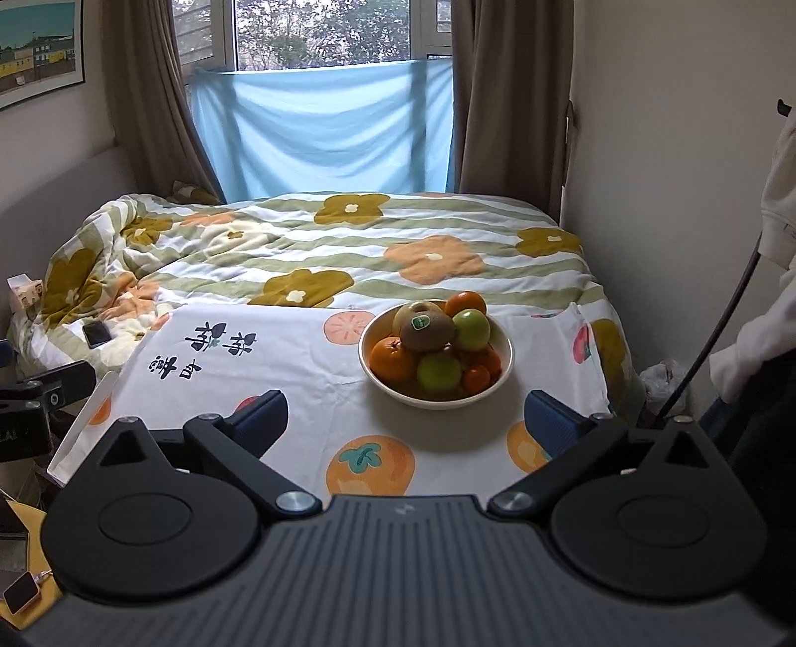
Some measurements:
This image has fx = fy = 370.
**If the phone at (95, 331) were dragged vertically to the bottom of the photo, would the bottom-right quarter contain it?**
no

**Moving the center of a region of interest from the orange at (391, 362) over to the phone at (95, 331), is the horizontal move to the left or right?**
left

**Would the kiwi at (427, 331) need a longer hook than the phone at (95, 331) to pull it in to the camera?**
no

